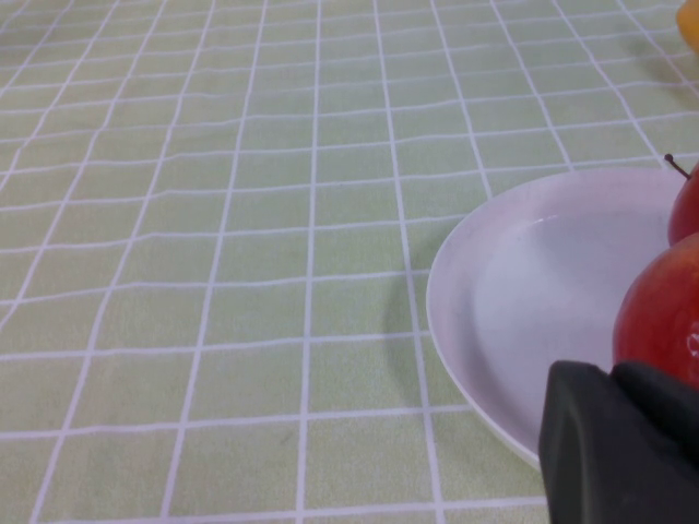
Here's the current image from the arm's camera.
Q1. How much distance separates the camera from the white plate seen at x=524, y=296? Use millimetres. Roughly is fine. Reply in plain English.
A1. The white plate seen at x=524, y=296 appears at a camera distance of 296 millimetres.

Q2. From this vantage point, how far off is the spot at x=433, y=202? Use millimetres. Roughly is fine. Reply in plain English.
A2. Measured from the camera, the spot at x=433, y=202 is 357 millimetres away.

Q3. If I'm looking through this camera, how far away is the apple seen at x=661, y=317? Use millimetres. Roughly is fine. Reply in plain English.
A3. The range from the camera to the apple seen at x=661, y=317 is 200 millimetres.

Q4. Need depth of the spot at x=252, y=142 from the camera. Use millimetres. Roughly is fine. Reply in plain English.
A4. The spot at x=252, y=142 has a depth from the camera of 418 millimetres.

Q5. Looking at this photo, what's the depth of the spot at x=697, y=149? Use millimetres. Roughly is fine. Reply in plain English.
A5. The z-distance from the camera to the spot at x=697, y=149 is 372 millimetres.

